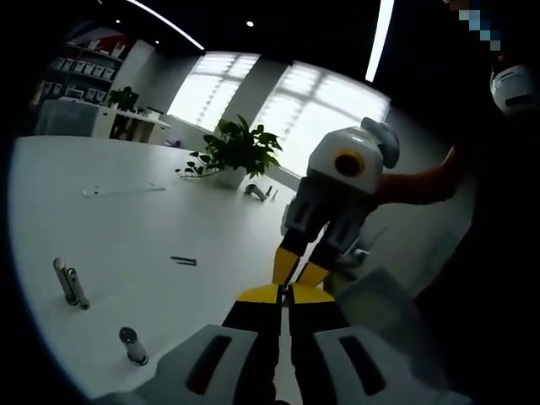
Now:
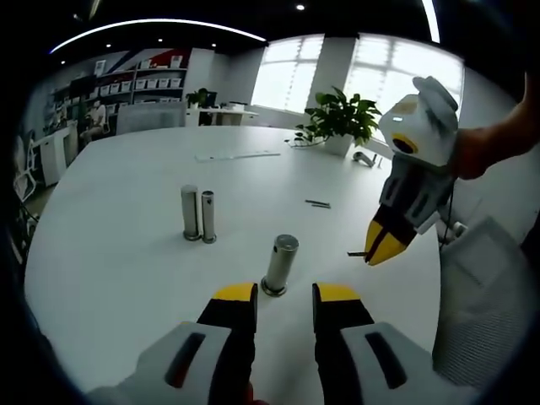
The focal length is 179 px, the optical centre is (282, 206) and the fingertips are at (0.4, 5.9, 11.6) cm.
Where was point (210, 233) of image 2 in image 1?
[83, 300]
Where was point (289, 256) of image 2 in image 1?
[134, 345]
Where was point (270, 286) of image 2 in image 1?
[134, 358]
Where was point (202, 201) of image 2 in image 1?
[69, 278]
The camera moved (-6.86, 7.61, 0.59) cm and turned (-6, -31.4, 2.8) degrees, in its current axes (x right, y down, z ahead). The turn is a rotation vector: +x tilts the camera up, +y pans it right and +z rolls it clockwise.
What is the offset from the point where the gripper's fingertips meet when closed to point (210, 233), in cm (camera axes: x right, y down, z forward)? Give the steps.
Match in image 1: (83, 300)
Lens distortion: too large to triangulate
Depth ≈ 19.4 cm
Right of the camera ≈ -8.4 cm
Down from the camera ≈ 3.2 cm
Offset = (right, down, depth) − fingertips = (-8.4, 3.2, 19.4) − (0.4, 5.9, 11.6) = (-8.8, -2.7, 7.8) cm
Between the fingers? no
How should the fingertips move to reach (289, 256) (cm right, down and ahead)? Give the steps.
Match in image 1: (134, 345)
Lens distortion: too large to triangulate
Depth ≈ 13.6 cm
Right of the camera ≈ 0.6 cm
Down from the camera ≈ 4.0 cm
Offset = (right, down, depth) − fingertips = (0.6, 4.0, 13.6) − (0.4, 5.9, 11.6) = (0.2, -1.9, 2.0) cm
Between the fingers? no
